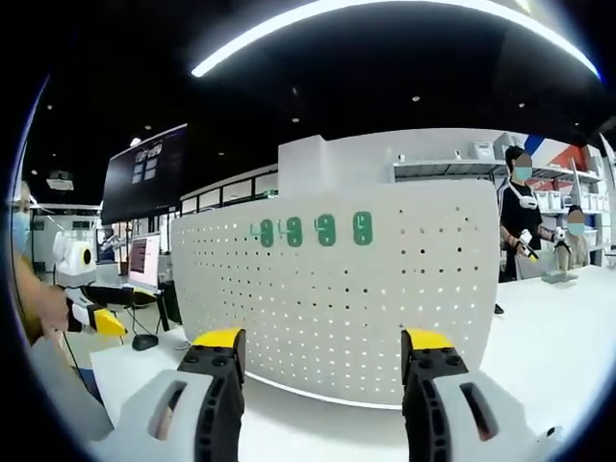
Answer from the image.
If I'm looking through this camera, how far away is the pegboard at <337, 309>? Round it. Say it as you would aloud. twenty-eight centimetres
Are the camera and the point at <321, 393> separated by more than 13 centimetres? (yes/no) yes
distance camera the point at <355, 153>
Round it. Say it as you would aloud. two hundred seventy-eight centimetres
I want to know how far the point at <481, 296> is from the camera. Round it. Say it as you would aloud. twenty centimetres
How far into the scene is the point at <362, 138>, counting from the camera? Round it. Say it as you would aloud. two hundred seventy-four centimetres
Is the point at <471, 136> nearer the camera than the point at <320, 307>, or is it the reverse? the point at <320, 307>
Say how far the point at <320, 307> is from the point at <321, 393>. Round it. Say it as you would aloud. nineteen centimetres
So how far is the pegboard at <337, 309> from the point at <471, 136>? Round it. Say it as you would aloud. three hundred twenty-four centimetres
